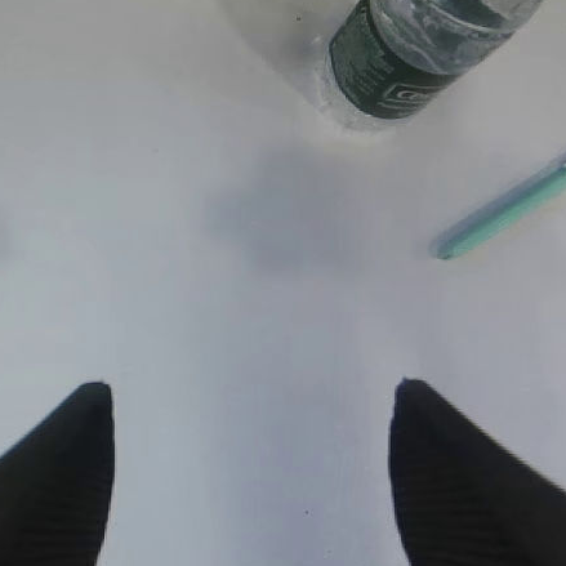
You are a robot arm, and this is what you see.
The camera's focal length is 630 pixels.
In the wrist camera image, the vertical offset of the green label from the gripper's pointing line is 42 mm up.
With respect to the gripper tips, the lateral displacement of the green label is 64 mm to the right.
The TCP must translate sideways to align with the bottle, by 67 mm to the right.
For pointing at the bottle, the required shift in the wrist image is up.
